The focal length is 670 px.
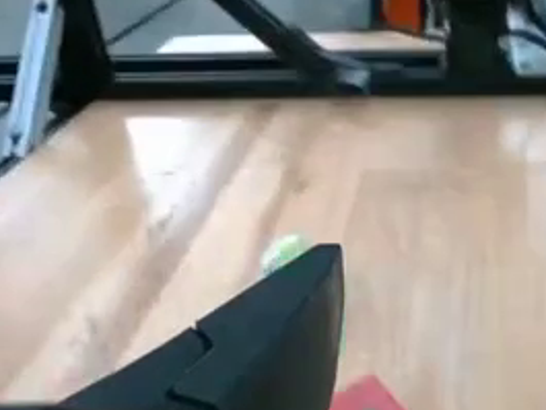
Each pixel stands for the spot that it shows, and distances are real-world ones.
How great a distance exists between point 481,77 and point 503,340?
30.1 cm

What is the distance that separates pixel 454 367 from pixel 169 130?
0.355 metres

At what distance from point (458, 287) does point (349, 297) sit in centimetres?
6.0

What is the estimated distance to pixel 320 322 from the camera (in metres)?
0.091

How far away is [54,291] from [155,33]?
310.9 cm

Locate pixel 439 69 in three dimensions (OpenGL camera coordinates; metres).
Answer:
(0.148, 0.121, -0.574)

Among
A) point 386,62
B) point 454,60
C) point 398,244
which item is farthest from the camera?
point 386,62

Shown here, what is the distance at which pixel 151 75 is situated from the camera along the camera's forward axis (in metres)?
0.659

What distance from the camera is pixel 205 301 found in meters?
0.386

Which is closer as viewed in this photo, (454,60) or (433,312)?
(433,312)

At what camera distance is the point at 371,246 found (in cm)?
40.4

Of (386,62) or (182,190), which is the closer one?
(182,190)

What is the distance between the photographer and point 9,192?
53.6cm

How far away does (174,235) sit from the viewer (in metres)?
0.449

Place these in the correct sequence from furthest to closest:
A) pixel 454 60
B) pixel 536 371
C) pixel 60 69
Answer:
pixel 60 69 → pixel 454 60 → pixel 536 371

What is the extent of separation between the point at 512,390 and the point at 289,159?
268 millimetres

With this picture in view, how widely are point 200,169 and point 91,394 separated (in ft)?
1.506

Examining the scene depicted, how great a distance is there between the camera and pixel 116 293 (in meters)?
0.406

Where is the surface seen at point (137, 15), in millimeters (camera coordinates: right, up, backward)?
(-684, 984, -3596)

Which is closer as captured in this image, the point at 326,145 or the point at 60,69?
the point at 326,145

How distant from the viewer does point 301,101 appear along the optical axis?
60.3 centimetres

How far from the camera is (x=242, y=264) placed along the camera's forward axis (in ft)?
1.347

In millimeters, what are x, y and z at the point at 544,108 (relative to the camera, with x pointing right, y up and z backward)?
(227, 80, -526)
